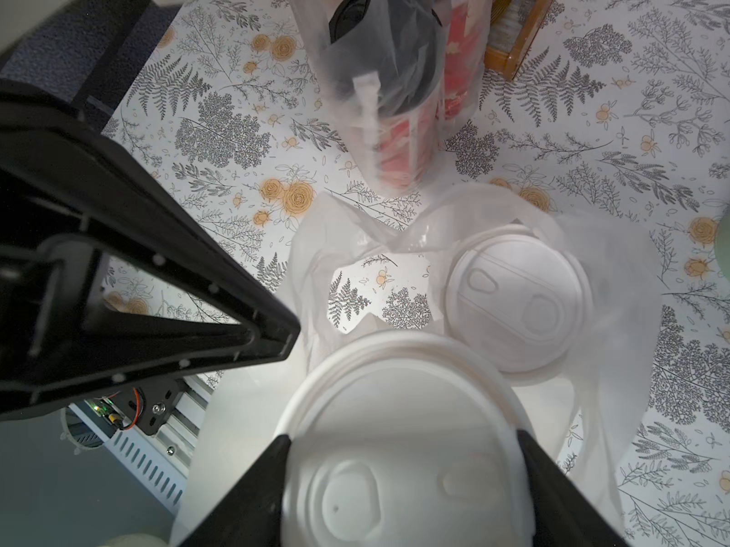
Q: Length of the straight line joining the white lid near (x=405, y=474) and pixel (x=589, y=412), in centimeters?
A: Around 30.8 centimeters, point to point.
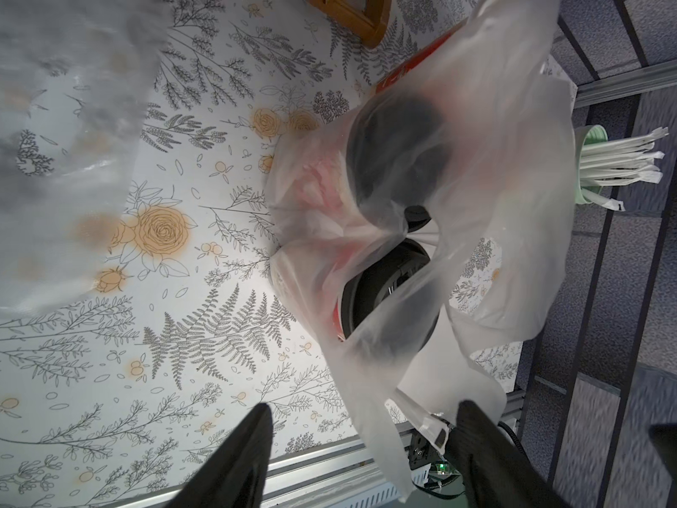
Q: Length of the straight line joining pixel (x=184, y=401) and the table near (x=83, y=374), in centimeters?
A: Around 8.8 centimeters, point to point.
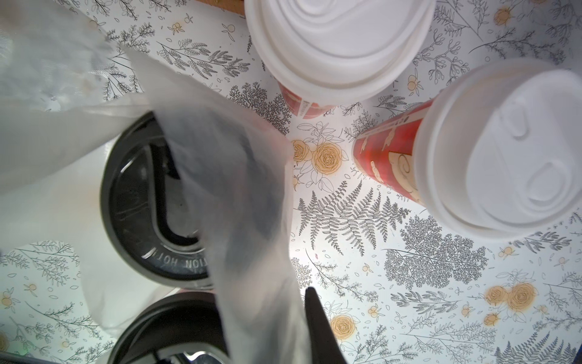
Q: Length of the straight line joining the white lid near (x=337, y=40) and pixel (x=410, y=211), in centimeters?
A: Around 26.6 centimeters, point to point.
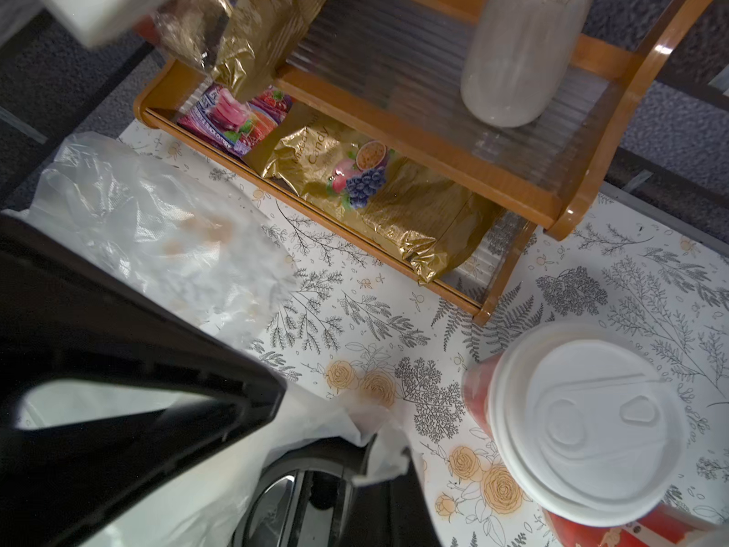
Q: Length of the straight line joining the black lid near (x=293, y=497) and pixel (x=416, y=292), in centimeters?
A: Around 23.6 centimeters, point to point.
